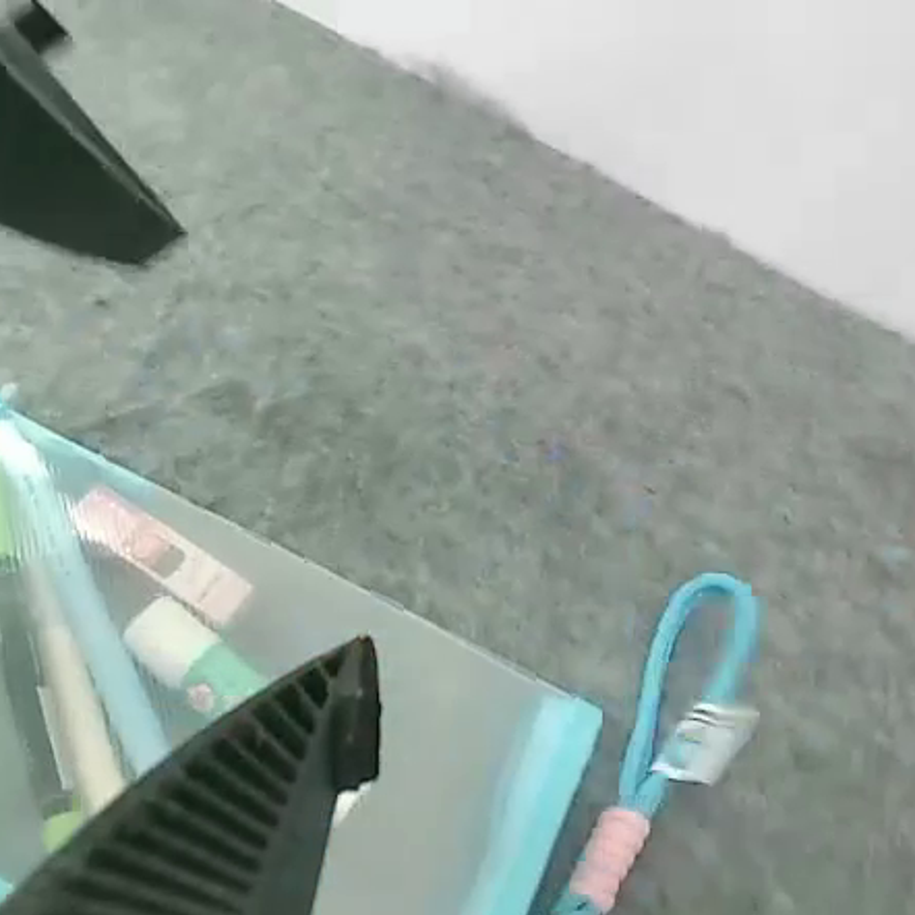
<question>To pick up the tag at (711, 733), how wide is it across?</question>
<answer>20 millimeters</answer>
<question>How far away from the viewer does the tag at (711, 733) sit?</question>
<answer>304 millimeters</answer>
